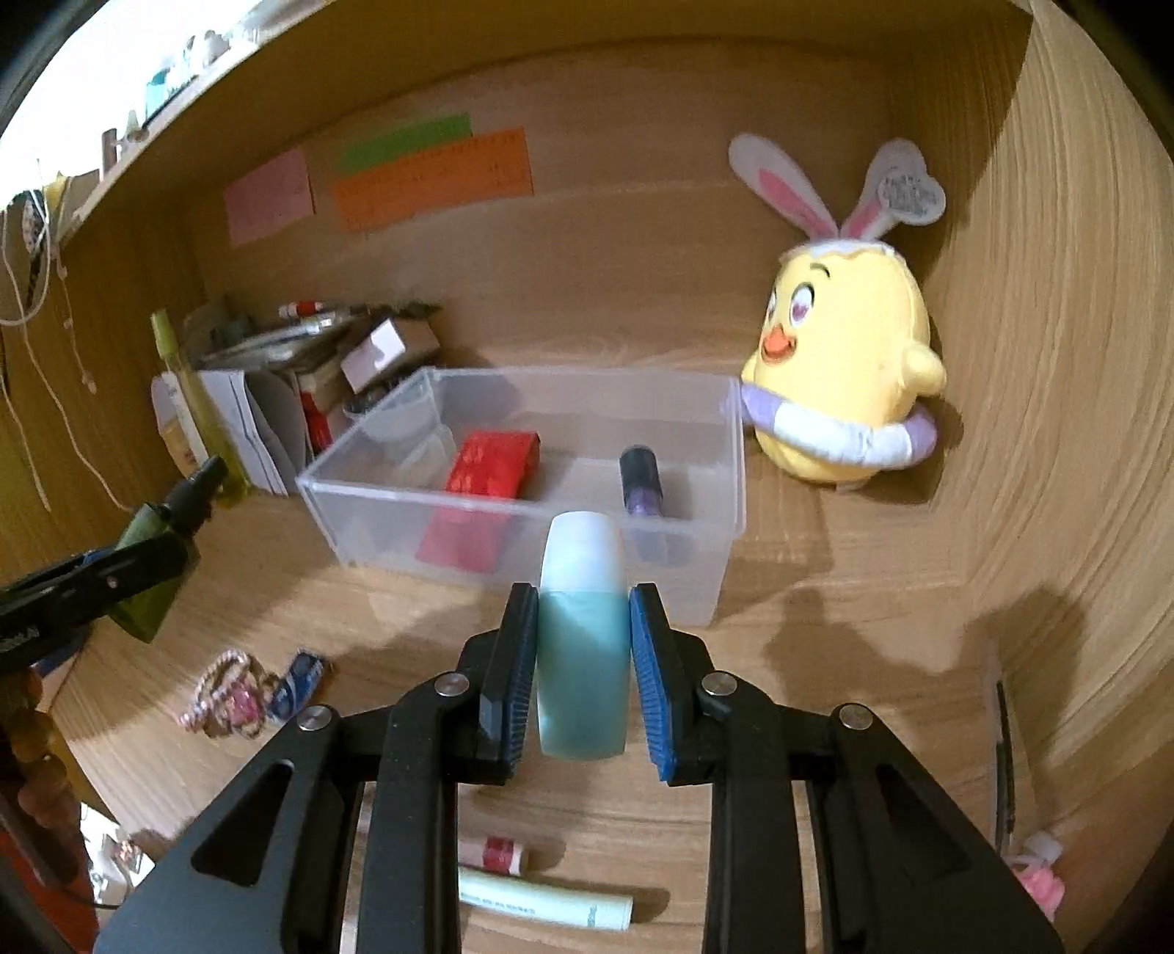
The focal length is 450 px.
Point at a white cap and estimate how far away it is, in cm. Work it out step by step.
Location: (585, 544)
Edge pixels: (544, 550), (623, 553)
Span in pixels = sqrt((623 - 544)**2 + (553 - 550)**2) = 79 px
Physical span ~ 2.2 cm
Distance from the camera = focal length * physical span / span in pixels = 450 * 2.2 / 79 = 12.5 cm
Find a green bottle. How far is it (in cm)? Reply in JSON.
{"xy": [189, 492], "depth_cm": 14.8}
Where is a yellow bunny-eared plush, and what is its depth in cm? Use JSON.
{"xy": [845, 329], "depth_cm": 22.9}
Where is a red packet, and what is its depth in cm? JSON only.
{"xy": [495, 461], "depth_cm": 33.3}
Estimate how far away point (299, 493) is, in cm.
38.2
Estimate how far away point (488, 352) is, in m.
0.436
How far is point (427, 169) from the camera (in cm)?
32.6
